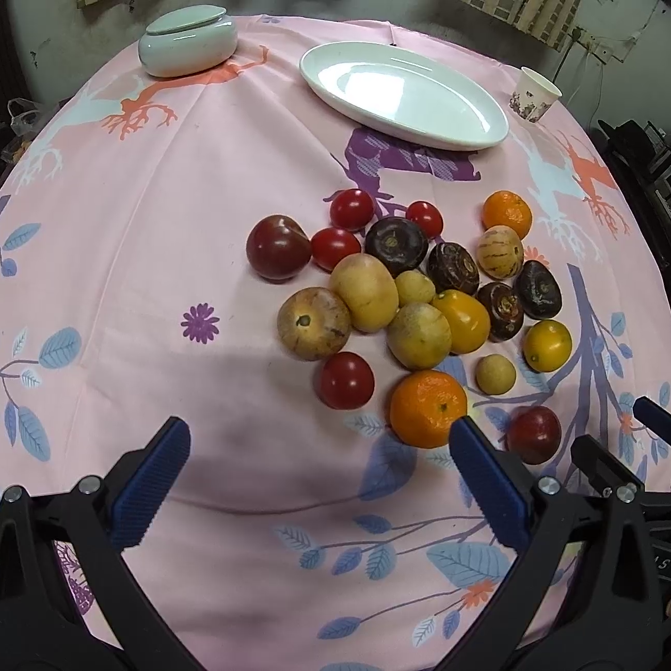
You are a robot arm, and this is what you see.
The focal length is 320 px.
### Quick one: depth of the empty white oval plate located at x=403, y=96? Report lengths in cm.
about 30.1 cm

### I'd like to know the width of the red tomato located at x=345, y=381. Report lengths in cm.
about 3.2 cm

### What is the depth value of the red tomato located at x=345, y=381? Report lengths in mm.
about 166 mm

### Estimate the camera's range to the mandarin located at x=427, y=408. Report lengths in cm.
about 15.5 cm

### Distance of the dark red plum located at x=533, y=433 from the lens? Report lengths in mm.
about 159 mm

